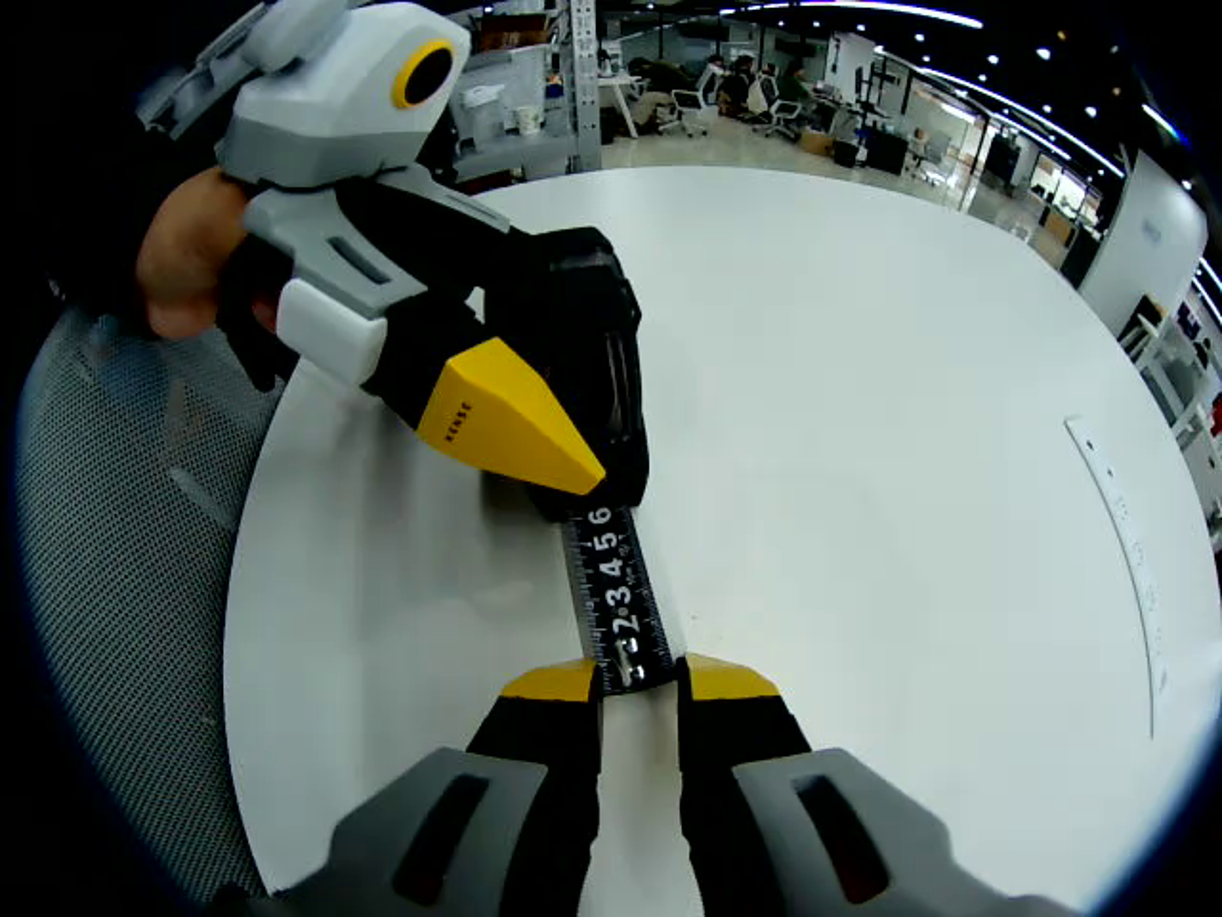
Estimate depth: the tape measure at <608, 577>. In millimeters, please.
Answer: around 121 mm
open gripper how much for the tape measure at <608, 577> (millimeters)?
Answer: around 23 mm
